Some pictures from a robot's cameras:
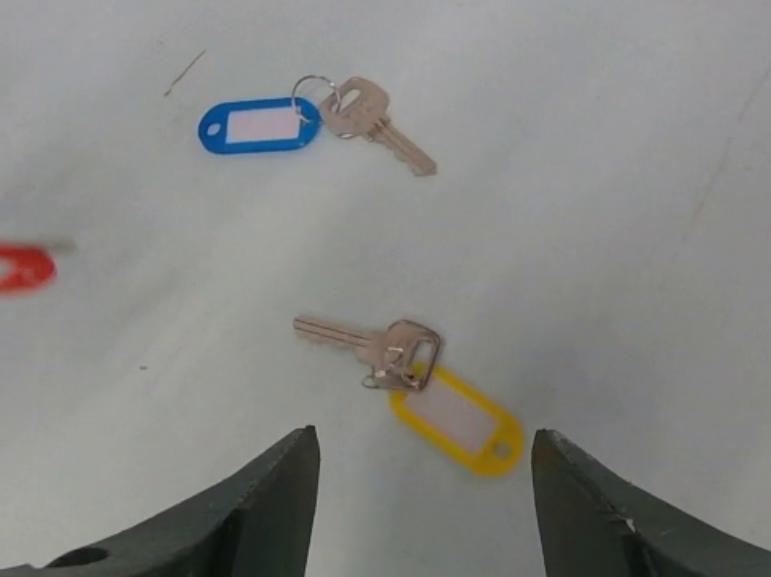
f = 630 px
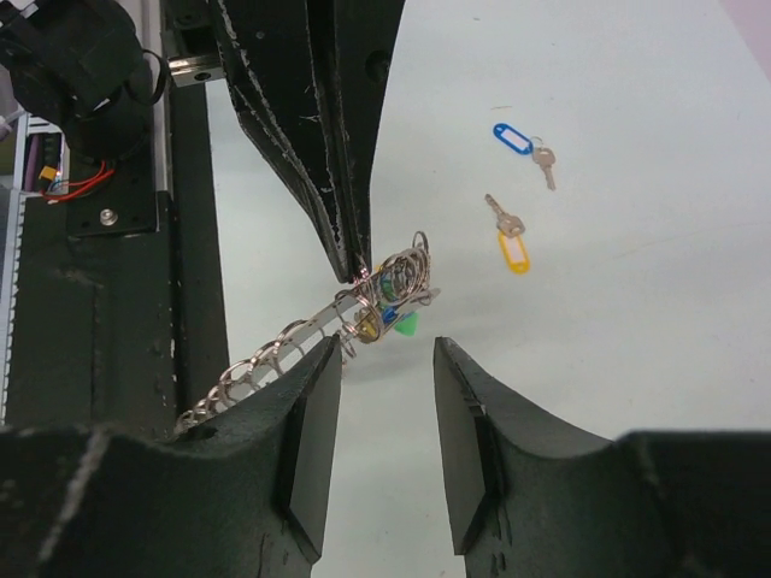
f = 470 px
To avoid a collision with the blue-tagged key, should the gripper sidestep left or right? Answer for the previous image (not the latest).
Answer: right
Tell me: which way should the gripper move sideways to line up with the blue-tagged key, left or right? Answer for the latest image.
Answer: right
